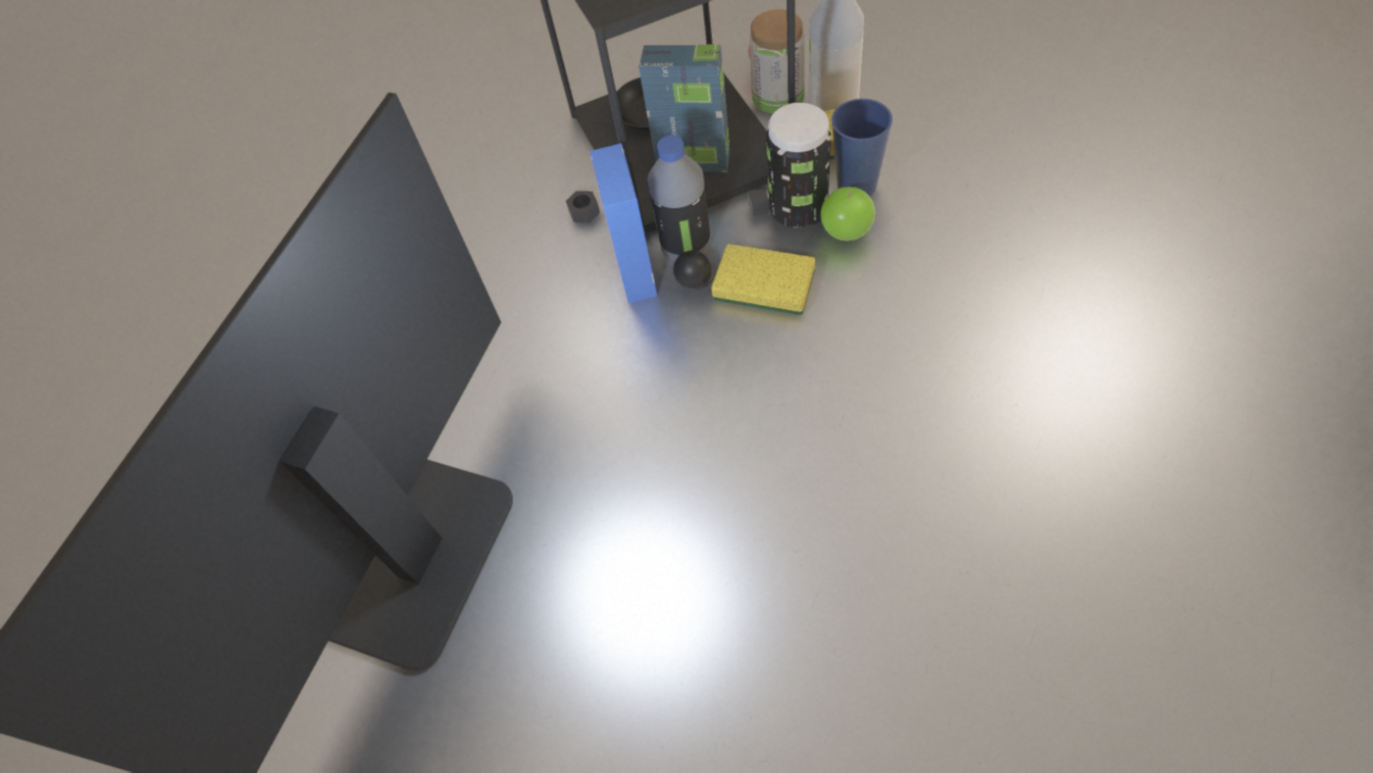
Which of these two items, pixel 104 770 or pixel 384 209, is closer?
pixel 384 209

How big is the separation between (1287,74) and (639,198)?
2.923ft

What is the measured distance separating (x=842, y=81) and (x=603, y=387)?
1.713 feet

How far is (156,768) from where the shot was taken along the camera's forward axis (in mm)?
720

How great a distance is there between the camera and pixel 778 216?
1202 mm

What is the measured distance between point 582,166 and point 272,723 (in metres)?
0.801

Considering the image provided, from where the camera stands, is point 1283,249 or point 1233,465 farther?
point 1283,249

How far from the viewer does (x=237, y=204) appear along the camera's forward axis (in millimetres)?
1340

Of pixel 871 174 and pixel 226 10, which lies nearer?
pixel 871 174

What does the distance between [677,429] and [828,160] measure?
37.6cm

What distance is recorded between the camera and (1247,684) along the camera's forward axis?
865mm

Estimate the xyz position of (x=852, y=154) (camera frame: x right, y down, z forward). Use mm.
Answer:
(204, -285, 1148)

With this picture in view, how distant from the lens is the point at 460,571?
3.260ft

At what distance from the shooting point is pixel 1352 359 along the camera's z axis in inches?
40.51

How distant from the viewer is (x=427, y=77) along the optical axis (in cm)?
144.5

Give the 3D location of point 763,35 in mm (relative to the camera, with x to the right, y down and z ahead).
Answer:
(101, -460, 1227)

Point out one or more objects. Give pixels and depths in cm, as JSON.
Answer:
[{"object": "jar", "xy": [775, 60], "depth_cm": 124.0}, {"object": "monitor", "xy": [277, 493], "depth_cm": 77.8}]

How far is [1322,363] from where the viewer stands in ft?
3.380
